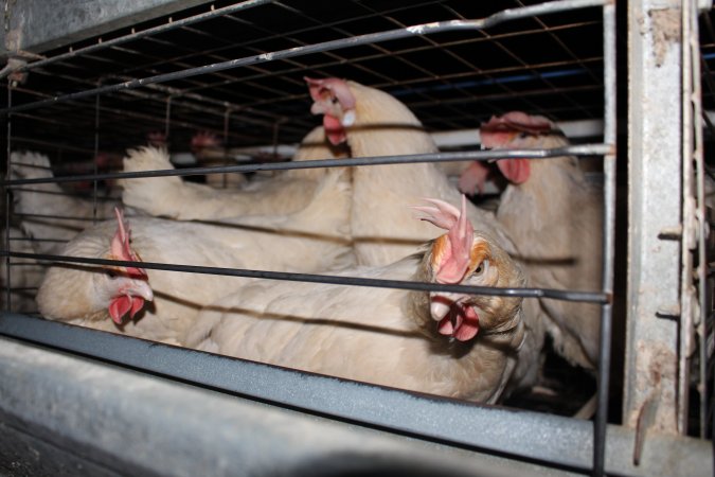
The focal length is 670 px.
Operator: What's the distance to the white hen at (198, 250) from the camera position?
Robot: 577 mm
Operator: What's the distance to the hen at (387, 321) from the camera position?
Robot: 419 mm
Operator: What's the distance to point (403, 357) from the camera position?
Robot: 399 mm
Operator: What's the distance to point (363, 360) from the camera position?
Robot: 407 mm
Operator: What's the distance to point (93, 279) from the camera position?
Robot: 526 mm
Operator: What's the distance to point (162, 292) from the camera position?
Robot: 557 mm
